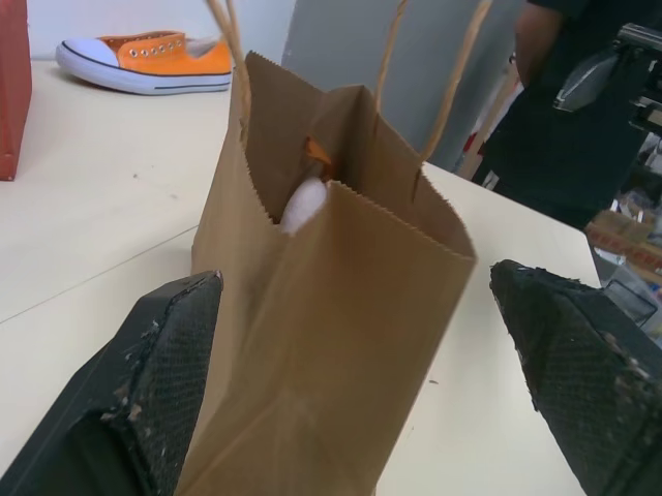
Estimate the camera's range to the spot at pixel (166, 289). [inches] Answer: 3
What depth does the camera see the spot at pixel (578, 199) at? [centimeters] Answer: 87
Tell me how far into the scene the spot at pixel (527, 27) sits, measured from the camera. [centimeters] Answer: 83
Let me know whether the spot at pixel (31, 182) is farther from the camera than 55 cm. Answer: No
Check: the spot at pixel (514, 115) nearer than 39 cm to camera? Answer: No
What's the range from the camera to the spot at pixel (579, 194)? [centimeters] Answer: 87
